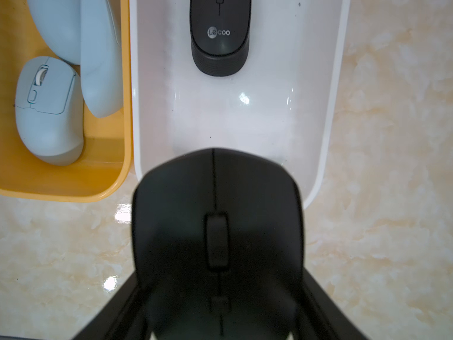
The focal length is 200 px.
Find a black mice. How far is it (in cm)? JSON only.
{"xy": [220, 4], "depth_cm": 18.2}
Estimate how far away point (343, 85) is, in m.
0.216
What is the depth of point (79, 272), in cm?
27.3
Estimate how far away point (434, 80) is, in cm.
21.1
